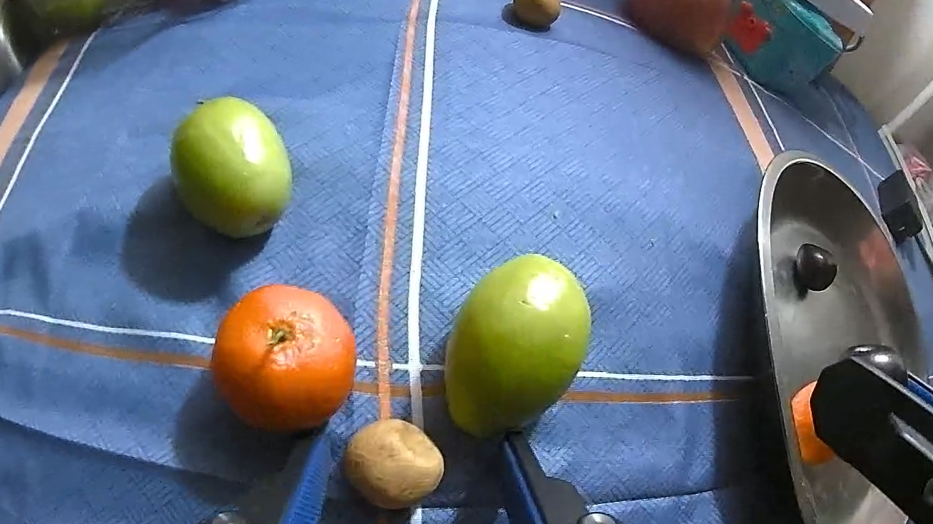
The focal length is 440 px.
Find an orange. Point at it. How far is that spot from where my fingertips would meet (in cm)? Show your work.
Where the fingertips would meet: pixel (407, 437), depth ~ 13.1 cm
Orange: pixel (284, 357), depth ~ 10.0 cm
Ahead = object depth - fingertip depth = 10.0 - 13.1 = -3.1 cm
Right of the fingertips ~ -2.9 cm
Down from the fingertips ~ -2.7 cm
Distance = sqrt(ahead**2 + right**2 + down**2) = sqrt((-3.1)**2 + (-2.9)**2 + (-2.7)**2) = 5.0 cm
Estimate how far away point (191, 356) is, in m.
0.126
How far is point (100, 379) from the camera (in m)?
0.120
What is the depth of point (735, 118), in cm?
18.9
